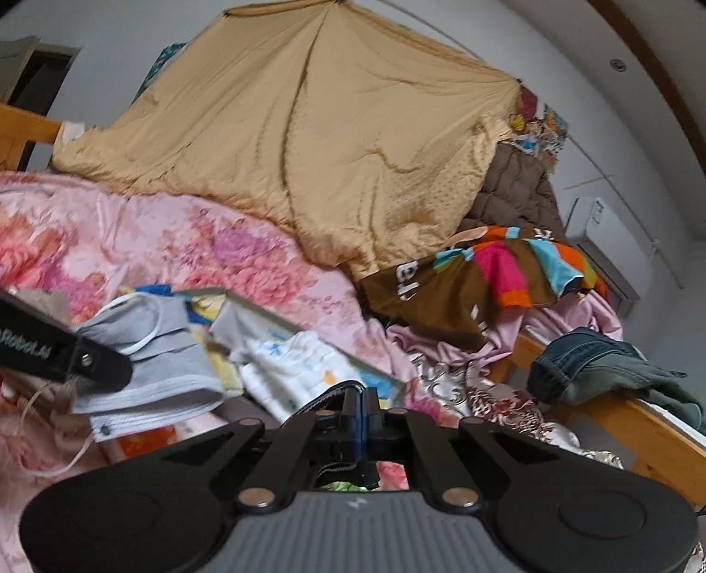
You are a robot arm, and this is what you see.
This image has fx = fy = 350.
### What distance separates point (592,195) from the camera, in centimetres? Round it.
Somewhere near 159 centimetres.

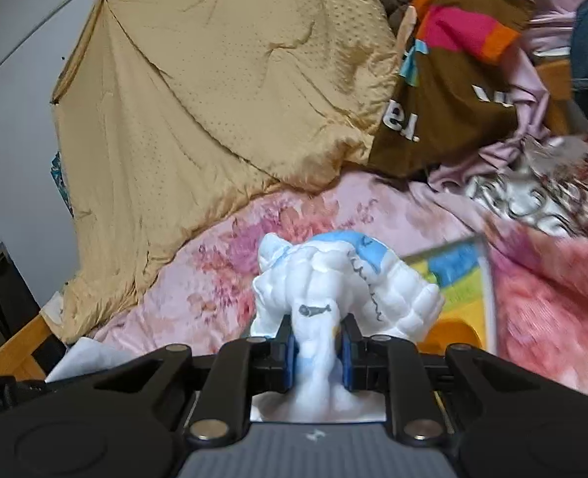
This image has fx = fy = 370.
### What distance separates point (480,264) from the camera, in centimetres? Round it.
Somewhere near 39 centimetres.

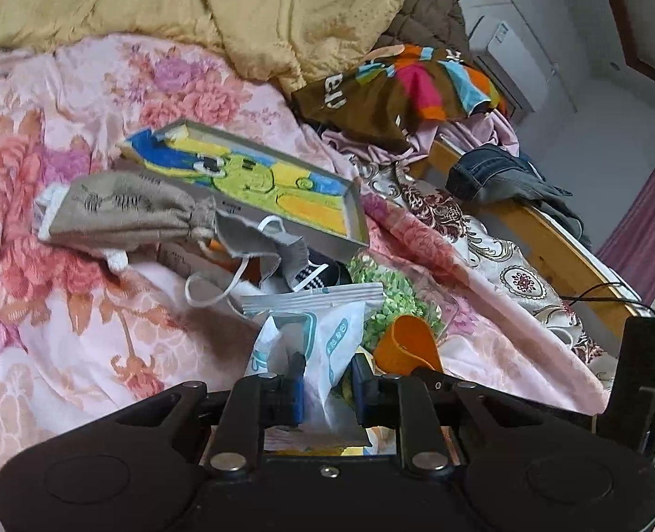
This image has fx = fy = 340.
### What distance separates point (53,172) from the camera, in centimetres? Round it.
Somewhere near 31 centimetres.

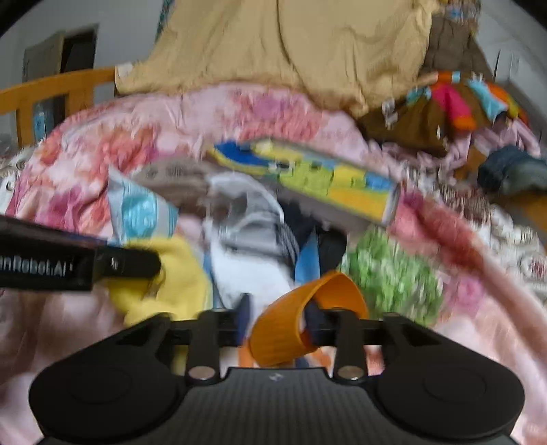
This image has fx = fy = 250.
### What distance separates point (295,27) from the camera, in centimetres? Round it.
Somewhere near 81 centimetres.

